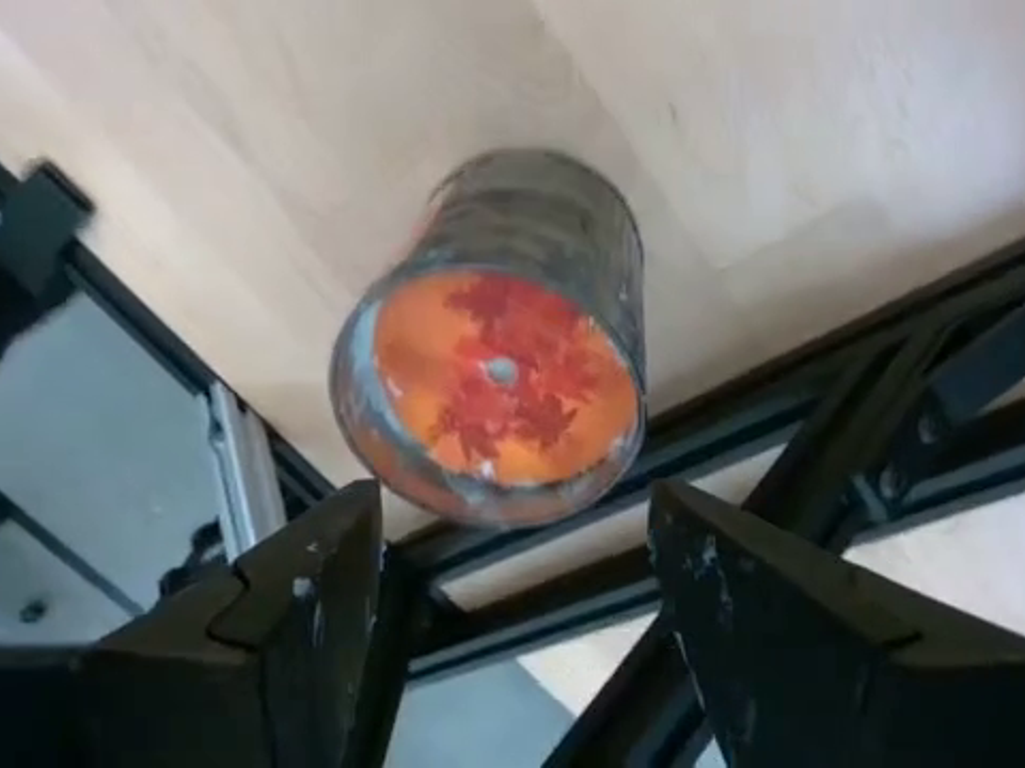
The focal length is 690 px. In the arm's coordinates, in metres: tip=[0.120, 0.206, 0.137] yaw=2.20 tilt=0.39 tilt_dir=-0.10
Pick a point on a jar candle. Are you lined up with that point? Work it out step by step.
Jar candle: at (494, 340)
Going straight down, the gripper lands at: (559, 330)
Offset right in the image ~ -0.014 m
Offset up in the image ~ -0.006 m
Image right, in the arm's axes = (cos(yaw), sin(yaw)) = (cos(2.20), sin(2.20)) = (-0.589, 0.808)
Image up, in the arm's axes = (-sin(yaw), cos(yaw)) = (-0.808, -0.589)
Move = offset right * image right + offset up * image up = -0.014 * (-0.589, 0.808) + (-0.006) * (-0.808, -0.589) = (0.013, -0.008) m
Target = tip + move = (0.120, 0.206) + (0.013, -0.008) = (0.133, 0.198) m
Length of the move = sqrt(0.013**2 + (-0.008)**2) = 0.015 m
Lined up (within 0.02 m)? 0.015 < 0.02, so yes
